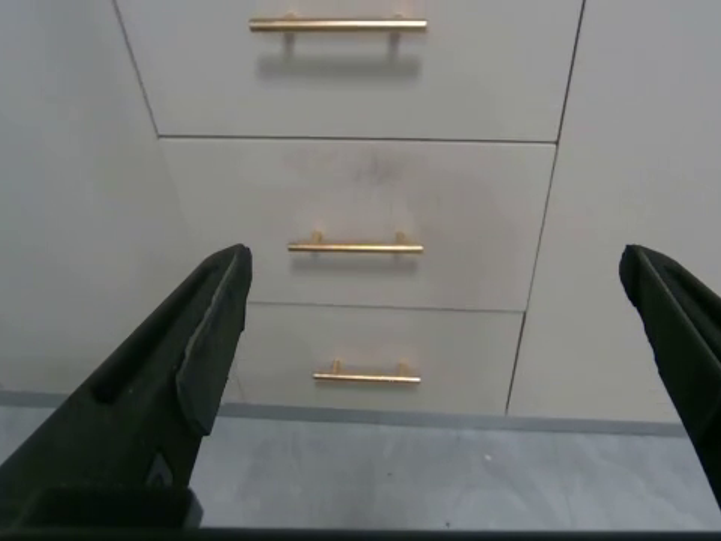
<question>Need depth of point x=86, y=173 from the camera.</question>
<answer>It's about 556 mm away.</answer>
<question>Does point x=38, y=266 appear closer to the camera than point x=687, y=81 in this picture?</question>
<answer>no</answer>
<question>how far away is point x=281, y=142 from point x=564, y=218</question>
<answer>Best guess: 302 mm.</answer>
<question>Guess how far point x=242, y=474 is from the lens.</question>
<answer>Around 789 mm.</answer>
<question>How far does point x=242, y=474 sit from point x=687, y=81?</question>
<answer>It's about 781 mm.</answer>
